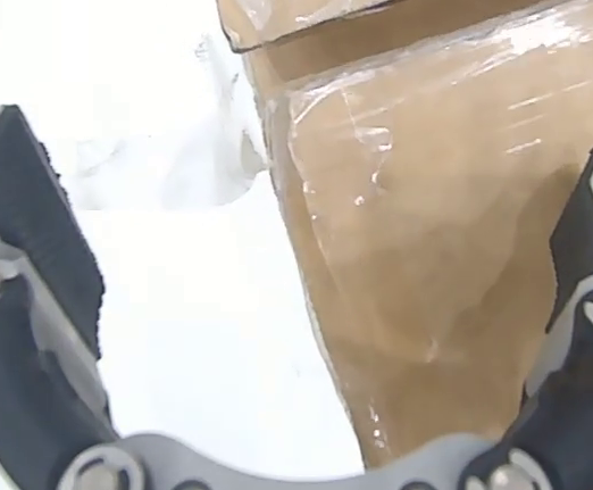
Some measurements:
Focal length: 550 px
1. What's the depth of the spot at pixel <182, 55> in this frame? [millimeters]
roughly 331 mm
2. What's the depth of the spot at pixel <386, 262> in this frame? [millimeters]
roughly 140 mm
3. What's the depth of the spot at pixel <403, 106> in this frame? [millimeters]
roughly 134 mm
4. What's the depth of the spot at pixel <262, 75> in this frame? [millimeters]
roughly 150 mm
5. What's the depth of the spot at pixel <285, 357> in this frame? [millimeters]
roughly 321 mm
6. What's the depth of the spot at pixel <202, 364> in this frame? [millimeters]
roughly 332 mm
